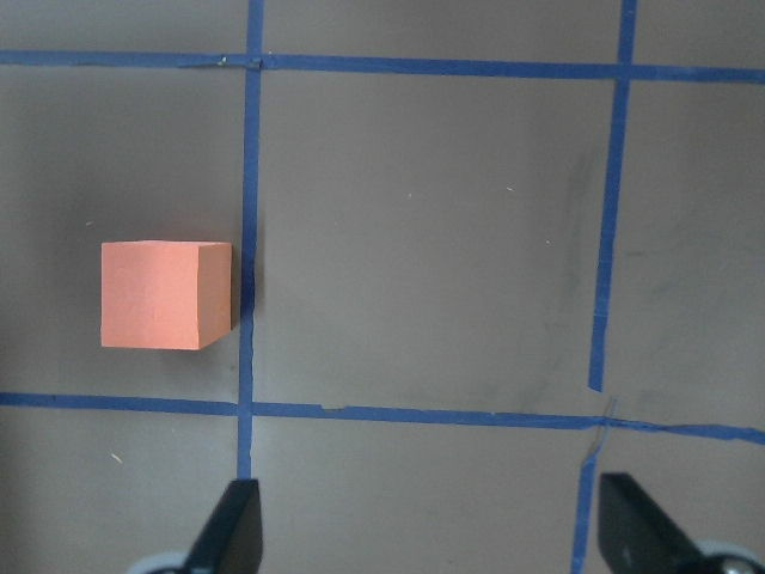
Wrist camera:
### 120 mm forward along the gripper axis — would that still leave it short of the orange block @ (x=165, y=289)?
yep

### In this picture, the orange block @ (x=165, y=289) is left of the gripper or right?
left

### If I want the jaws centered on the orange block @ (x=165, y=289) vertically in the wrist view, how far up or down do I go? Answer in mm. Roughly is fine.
up: 39

